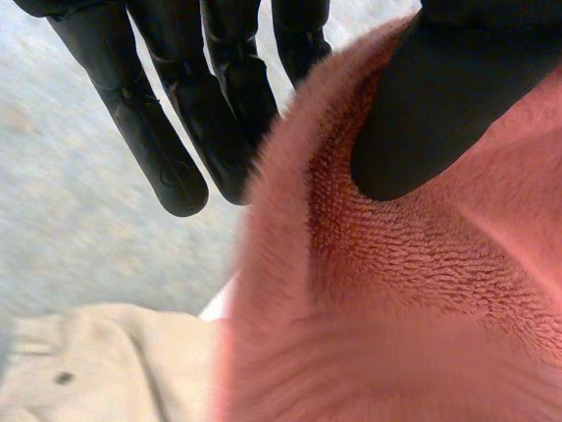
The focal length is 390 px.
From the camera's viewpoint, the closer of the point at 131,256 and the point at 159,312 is the point at 159,312.
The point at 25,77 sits 54.9 cm from the camera.
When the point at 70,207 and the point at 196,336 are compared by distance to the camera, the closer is the point at 196,336.
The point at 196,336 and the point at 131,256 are 29.4 cm apart.
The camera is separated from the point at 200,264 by 65.7 cm.
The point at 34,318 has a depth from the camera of 58.2 cm.
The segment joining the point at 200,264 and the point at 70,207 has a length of 21.9 cm.
